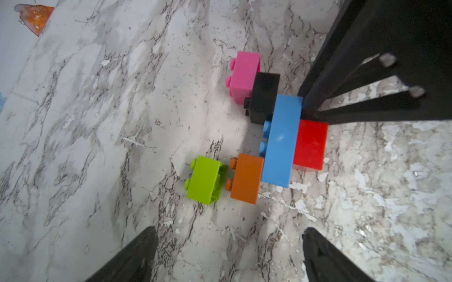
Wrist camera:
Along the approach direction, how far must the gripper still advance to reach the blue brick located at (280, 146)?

About 39 millimeters.

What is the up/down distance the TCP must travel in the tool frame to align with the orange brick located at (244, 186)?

Shift 10 millimeters up to line up.

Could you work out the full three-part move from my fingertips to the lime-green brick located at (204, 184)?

18 millimeters left, 7 millimeters up and 33 millimeters forward in the gripper frame.

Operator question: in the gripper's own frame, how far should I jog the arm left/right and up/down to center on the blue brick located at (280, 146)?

To center the blue brick located at (280, 146) on the tool axis, the gripper moves 38 millimeters right and 35 millimeters up.

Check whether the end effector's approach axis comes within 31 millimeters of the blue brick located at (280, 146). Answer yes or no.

No

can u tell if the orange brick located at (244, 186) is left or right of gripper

The orange brick located at (244, 186)? right.

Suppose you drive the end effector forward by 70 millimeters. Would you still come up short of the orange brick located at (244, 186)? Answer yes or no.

No

